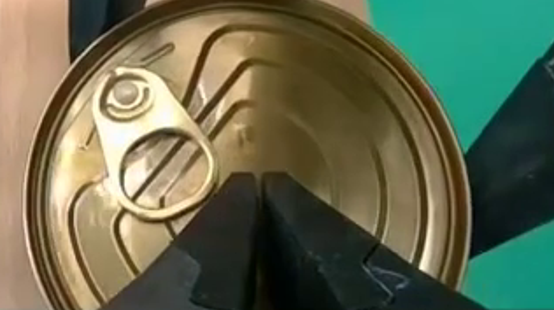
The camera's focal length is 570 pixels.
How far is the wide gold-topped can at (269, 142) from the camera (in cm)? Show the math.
Physical size ≈ 8.5 cm
Endpoints: (28, 160), (451, 129)
Apparent size = √((451 − 28)² + (160 − 129)²) = 424 px
Depth = focal length × physical size / apparent size = 570 × 8.5 / 424 = 11.4 cm
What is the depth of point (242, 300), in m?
0.06
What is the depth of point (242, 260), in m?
0.07
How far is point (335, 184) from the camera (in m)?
0.11
